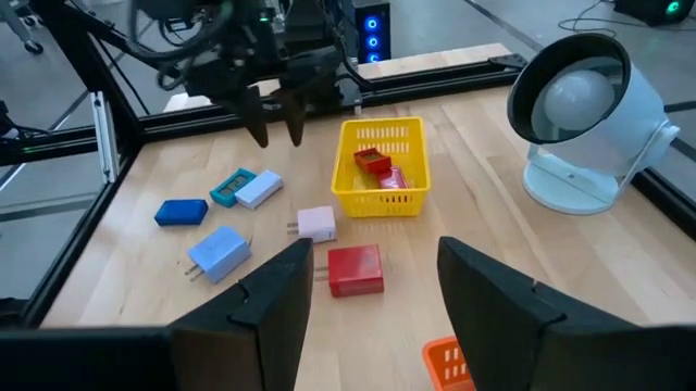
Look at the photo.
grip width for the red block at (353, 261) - 54 millimetres.
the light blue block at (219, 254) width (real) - 54 millimetres.
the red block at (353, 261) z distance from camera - 367 millimetres.
